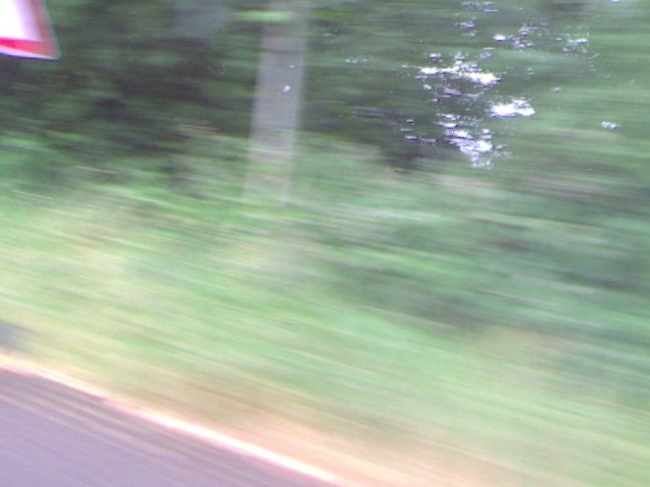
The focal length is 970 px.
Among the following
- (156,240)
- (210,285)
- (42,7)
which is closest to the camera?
(210,285)

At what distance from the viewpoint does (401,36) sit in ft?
37.1

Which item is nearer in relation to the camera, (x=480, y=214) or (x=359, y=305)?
(x=480, y=214)

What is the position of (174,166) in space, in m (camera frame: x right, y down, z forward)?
(-1.40, -0.73, 9.78)

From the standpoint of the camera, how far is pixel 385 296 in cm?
680

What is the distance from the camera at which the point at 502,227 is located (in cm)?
605

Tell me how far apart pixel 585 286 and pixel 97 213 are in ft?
13.6

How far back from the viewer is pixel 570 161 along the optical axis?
5981 millimetres

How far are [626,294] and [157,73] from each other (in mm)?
5445

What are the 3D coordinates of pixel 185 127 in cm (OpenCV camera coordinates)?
(-129, -108, 970)

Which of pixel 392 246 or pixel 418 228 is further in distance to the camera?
pixel 392 246

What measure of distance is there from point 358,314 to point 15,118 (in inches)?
200

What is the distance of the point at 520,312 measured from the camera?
537 centimetres

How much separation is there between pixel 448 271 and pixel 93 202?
3.76 meters

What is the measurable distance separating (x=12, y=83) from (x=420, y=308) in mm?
5790

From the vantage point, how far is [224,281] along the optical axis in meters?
7.25

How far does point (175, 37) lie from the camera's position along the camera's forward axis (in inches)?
362

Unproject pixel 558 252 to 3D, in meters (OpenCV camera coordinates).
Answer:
(1.39, 0.06, 5.67)

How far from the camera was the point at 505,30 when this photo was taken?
9.79 metres

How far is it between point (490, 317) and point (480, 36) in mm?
7006

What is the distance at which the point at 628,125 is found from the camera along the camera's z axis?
18.1ft

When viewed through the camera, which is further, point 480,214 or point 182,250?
point 182,250

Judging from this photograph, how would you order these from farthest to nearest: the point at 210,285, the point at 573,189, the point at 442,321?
the point at 210,285 → the point at 442,321 → the point at 573,189
